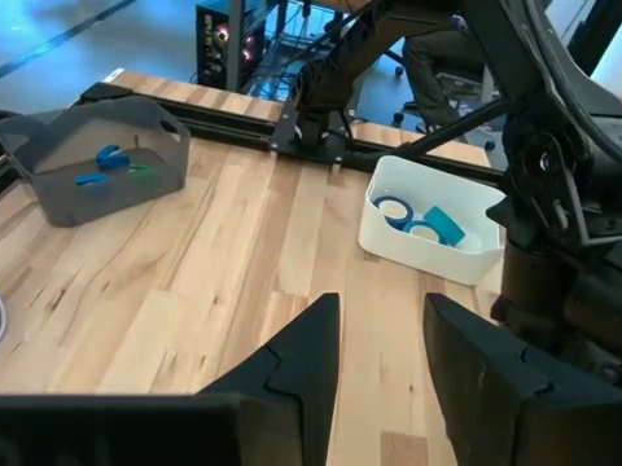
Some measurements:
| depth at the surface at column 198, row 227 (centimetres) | 56.4 |
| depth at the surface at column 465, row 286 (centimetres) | 55.5 |
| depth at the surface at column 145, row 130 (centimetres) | 65.2 |
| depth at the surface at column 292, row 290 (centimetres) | 50.7 |
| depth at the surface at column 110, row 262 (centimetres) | 50.0 |
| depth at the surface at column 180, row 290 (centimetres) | 48.4 |
